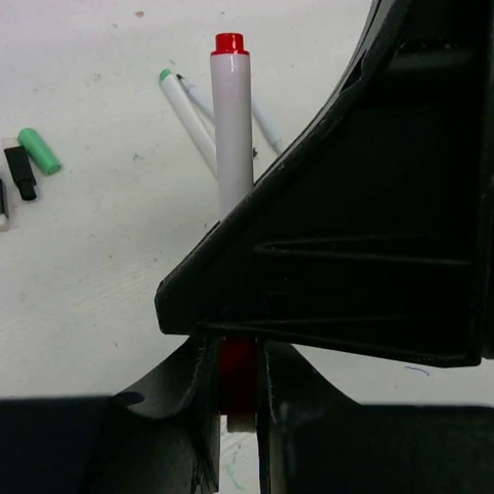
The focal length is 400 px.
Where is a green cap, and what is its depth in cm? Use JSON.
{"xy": [30, 138], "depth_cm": 25.7}
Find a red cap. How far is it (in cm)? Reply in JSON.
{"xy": [228, 41], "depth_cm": 9.7}
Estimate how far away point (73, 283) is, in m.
0.255
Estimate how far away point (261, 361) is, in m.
0.098
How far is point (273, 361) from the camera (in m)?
0.095
